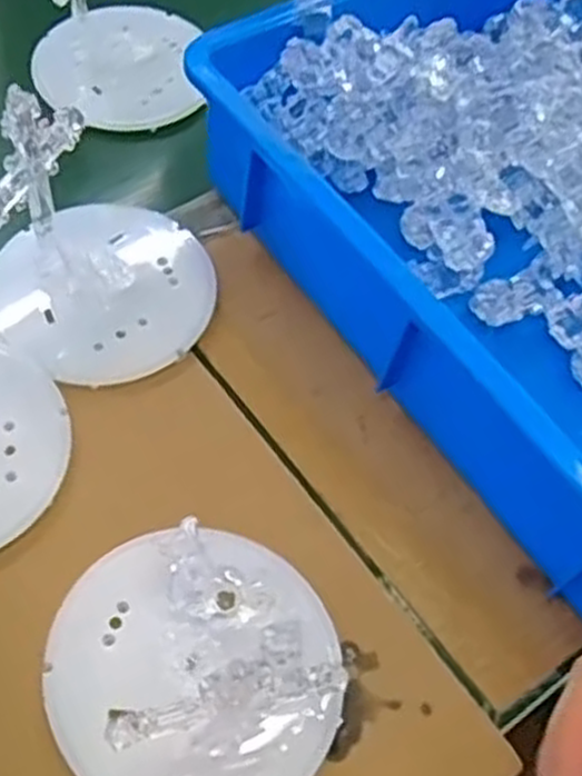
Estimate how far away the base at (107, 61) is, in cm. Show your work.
Endpoints: (35, 90), (197, 90)
Physical size ≈ 11.5 cm
Size in pixels = 197 - 35 = 162 px
Focal length ≈ 860 px
Depth = focal length * physical size / size in pixels = 860 * 11.5 / 162 = 61.0 cm
